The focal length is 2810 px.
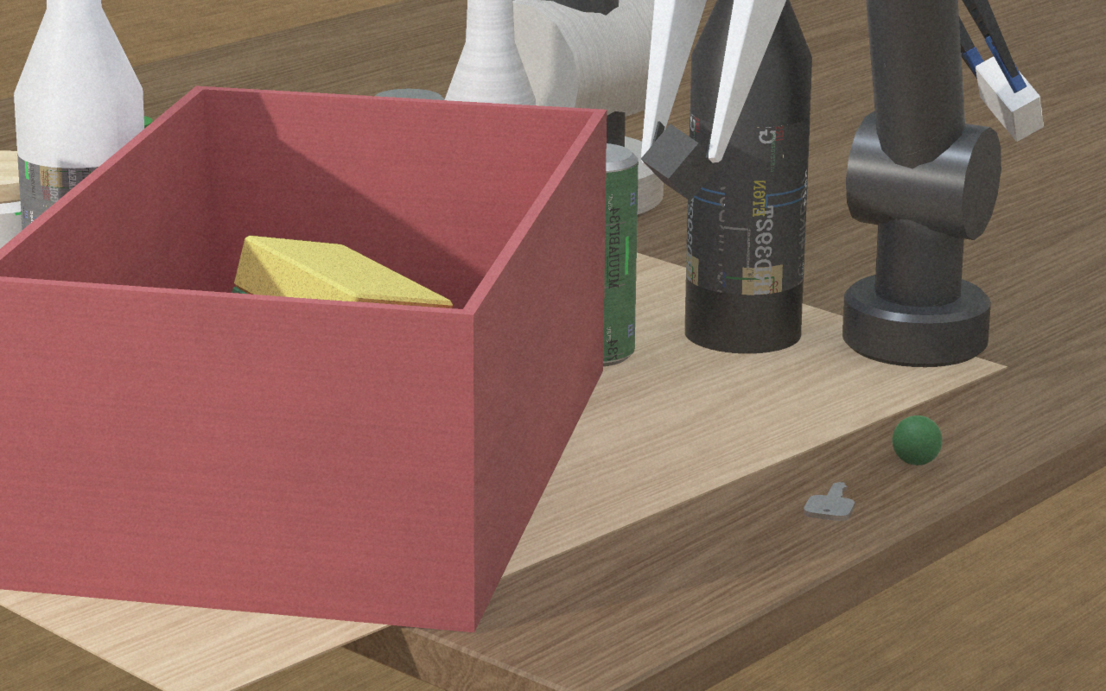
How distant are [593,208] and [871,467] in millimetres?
229

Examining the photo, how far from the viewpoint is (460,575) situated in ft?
4.608

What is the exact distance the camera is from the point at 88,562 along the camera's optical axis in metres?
1.442

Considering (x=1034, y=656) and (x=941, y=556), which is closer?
(x=941, y=556)

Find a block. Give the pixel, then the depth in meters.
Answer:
(679,162), 1.423 meters

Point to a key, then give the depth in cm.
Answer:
[830,504], 156.4 cm

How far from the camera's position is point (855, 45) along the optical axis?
2.560 metres

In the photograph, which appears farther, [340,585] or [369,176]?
[369,176]

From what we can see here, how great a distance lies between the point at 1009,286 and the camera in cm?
192.8

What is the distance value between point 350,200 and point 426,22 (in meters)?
0.907

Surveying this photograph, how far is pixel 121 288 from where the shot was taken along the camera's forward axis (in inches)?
54.62

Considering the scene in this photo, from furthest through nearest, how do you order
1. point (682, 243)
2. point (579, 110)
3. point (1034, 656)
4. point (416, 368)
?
point (1034, 656) → point (682, 243) → point (579, 110) → point (416, 368)

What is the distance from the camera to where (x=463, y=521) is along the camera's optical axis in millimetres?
1394

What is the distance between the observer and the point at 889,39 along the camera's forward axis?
1693 mm

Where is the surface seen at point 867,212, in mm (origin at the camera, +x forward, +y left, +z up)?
(1771, -199, 84)

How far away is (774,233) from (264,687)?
66.19 inches

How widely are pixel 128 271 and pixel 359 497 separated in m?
0.296

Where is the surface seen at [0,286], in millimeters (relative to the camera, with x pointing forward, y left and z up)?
(1398, 275, 29)

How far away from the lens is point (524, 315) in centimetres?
148.6
